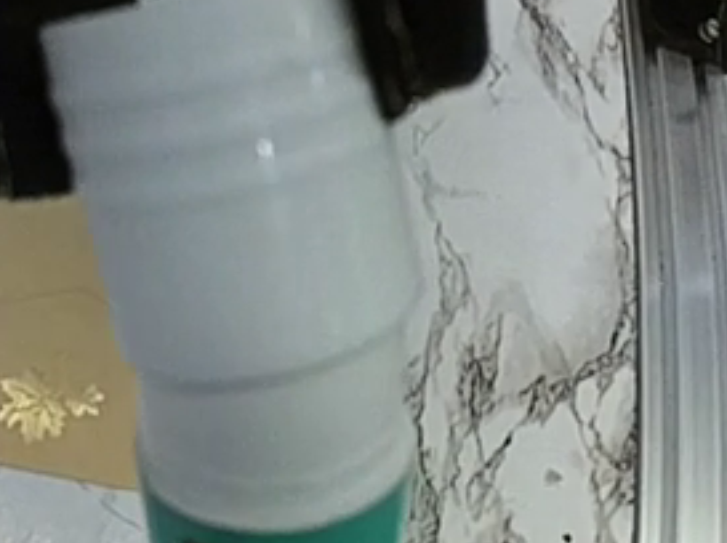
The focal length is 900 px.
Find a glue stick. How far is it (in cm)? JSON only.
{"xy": [230, 142], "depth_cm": 4.4}
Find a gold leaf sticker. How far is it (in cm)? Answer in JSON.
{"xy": [35, 408], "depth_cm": 26.7}
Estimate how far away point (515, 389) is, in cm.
30.6
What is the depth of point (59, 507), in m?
0.26
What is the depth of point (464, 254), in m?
0.33
